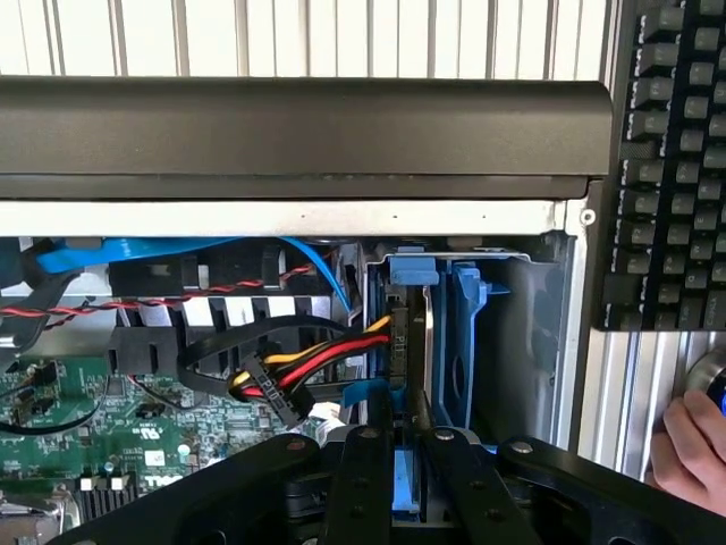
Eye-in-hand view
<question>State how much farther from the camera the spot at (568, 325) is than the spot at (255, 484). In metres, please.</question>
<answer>0.063m</answer>
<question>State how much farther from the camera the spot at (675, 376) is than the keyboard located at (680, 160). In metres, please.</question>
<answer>0.067m</answer>
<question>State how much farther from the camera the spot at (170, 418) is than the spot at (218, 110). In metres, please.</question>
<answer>0.180m</answer>
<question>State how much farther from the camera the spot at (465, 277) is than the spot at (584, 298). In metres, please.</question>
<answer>0.027m</answer>
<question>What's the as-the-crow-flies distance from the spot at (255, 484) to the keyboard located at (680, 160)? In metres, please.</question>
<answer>0.309m</answer>
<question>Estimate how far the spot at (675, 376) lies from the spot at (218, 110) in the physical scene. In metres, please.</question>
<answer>0.376m</answer>
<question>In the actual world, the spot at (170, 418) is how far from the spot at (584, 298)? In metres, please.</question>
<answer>0.280m</answer>
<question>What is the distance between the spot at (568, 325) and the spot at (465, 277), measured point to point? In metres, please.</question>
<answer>0.042m</answer>
